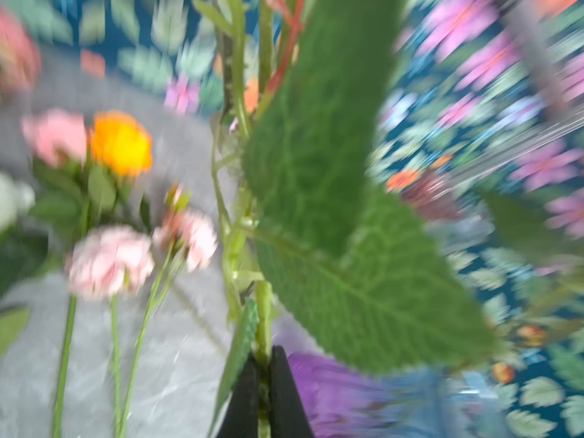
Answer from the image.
- Tell me how far into the scene point (112, 154) sits, measured from the camera.
[a] 26.3 centimetres
[b] 81.1 centimetres
[c] 142.5 centimetres
[d] 46.2 centimetres
- a
- checking depth order, point (17, 139) or point (77, 385) nearer the camera?
[a] point (17, 139)
[b] point (77, 385)
- b
- From where this photo was taken, how far away is point (123, 415)?
[a] 82.4 centimetres
[b] 42.3 centimetres
[c] 160.5 centimetres
[d] 21.7 centimetres
- d
- Which is farther away in this picture, point (65, 89) or point (29, 126)?
[a] point (29, 126)
[b] point (65, 89)
- b
- Estimate depth: point (99, 335).
[a] 22.7 centimetres
[b] 48.9 centimetres
- a
